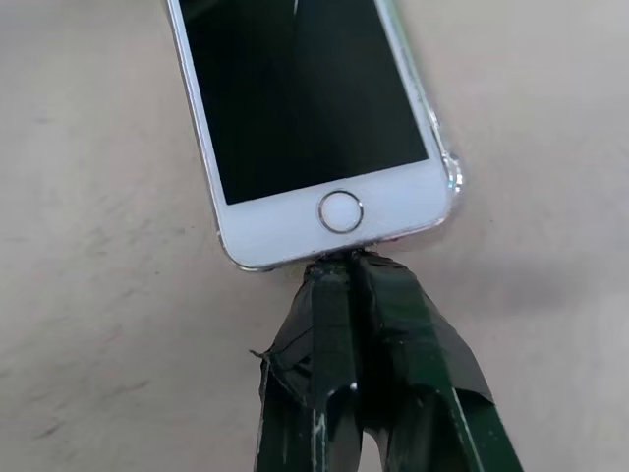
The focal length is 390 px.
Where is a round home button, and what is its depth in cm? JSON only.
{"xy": [341, 210], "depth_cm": 9.5}
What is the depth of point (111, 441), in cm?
9.7
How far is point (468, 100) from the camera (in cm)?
11.0
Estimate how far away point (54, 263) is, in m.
0.10
